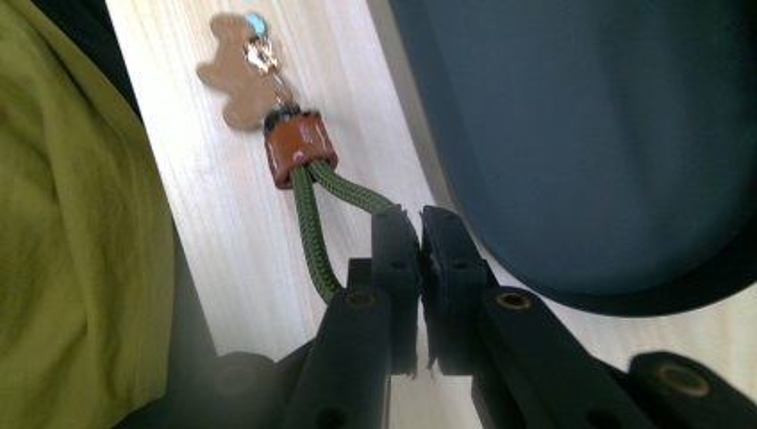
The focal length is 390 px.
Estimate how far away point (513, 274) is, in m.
0.190
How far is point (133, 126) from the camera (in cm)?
27.3
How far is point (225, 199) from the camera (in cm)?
19.9
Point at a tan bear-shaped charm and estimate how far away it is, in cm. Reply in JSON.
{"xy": [234, 75], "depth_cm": 19.0}
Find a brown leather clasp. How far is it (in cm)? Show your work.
Position in the image: (299, 149)
Endpoints: (267, 160), (327, 135)
Size in pixels = √((327 - 267)² + (160 - 135)²) = 65 px
Actual size ≈ 2.8 cm
Distance = focal length · actual size / size in pixels = 390 · 2.8 / 65 = 16.8 cm
